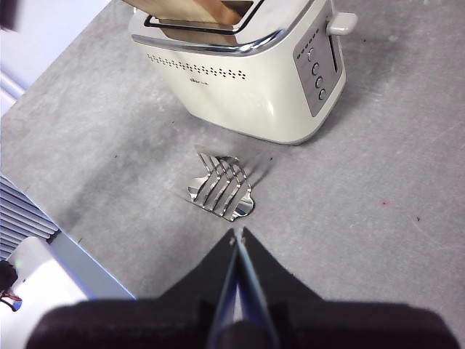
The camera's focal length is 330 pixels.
left or right from the gripper to the cream-white boxy toaster at pixel (264,76) = right
the button at pixel (315,69) vert. offset from the gripper axis, wrist cam = up: 0.05 m
the button at pixel (315,69) offset from gripper (L/R) = right: 0.09 m
the cream-white boxy toaster at pixel (264,76) height off gripper centerline, wrist view = up: 0.04 m
the cream-white boxy toaster at pixel (264,76) distance along gripper axis = 0.25 m
fingers to the button at pixel (315,69) forward along the gripper's axis = 0.28 m
